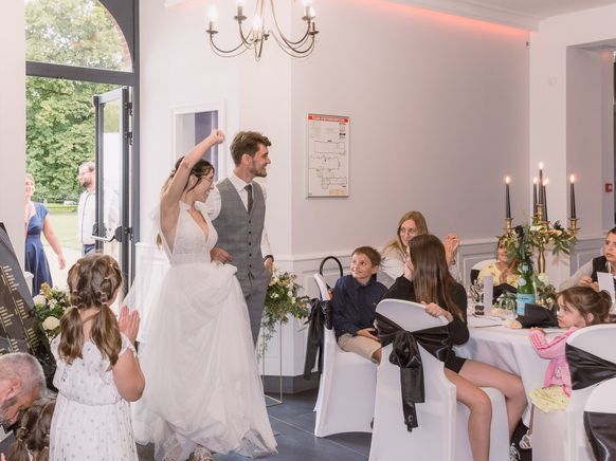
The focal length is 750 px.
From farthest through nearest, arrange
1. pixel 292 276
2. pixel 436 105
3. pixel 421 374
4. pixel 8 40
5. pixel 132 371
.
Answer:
pixel 436 105 > pixel 292 276 > pixel 8 40 > pixel 421 374 > pixel 132 371

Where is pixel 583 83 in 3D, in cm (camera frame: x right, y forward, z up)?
(279, 761, 149)

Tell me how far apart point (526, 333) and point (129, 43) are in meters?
4.88

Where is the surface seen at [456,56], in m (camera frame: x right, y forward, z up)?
(1.37, 6.95, 1.61)

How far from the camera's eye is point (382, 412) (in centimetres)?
387

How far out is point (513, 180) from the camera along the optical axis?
24.8 ft

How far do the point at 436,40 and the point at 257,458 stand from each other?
13.8 feet

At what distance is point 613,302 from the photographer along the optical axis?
4.01m

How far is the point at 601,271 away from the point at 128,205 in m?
4.22

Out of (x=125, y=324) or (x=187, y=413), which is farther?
(x=187, y=413)

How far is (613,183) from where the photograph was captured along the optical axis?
841cm

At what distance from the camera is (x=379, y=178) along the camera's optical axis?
249 inches

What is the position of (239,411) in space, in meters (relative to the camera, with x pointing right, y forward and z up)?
(-0.37, 4.02, -0.98)

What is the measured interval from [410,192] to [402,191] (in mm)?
96

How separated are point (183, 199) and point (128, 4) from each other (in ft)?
12.1

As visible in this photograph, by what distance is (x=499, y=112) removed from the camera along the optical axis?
741 centimetres

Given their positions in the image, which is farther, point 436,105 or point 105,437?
point 436,105

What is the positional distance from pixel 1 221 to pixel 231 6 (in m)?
2.60

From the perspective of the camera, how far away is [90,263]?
2643 millimetres

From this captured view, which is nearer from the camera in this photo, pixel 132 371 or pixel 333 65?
pixel 132 371

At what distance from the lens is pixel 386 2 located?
6.28 meters

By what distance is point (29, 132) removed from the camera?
9786 mm

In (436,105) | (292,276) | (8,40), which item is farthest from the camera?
(436,105)
